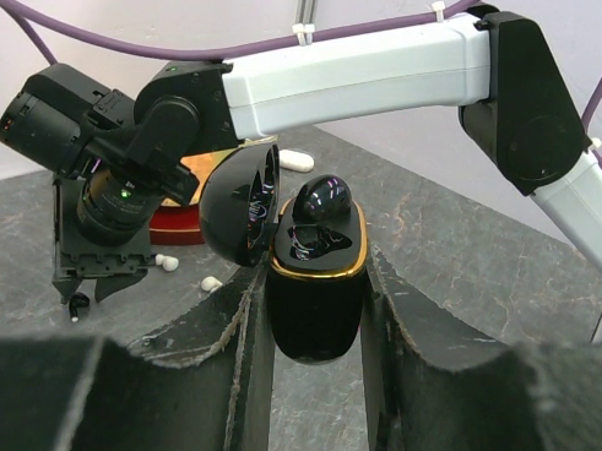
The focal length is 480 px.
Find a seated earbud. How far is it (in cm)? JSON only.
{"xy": [325, 197], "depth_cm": 12.7}
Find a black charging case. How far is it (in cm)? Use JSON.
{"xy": [316, 325], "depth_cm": 11.4}
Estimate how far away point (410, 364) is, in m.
0.064
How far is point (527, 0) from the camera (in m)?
0.756
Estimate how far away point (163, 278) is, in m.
0.533
